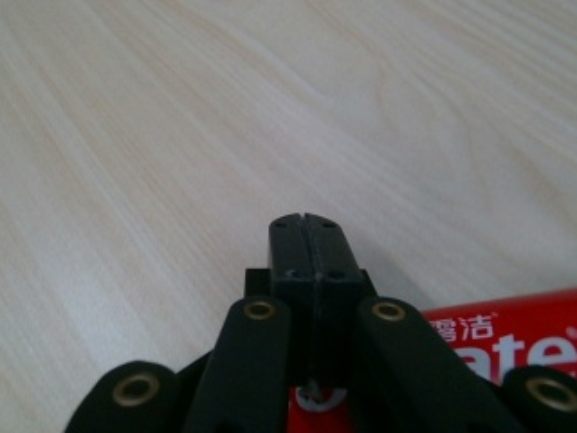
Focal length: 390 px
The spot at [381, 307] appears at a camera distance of 0.074 m.
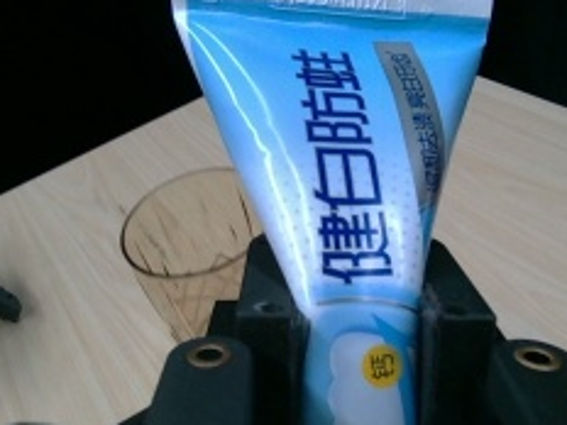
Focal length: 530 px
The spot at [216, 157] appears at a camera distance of 0.478 m.
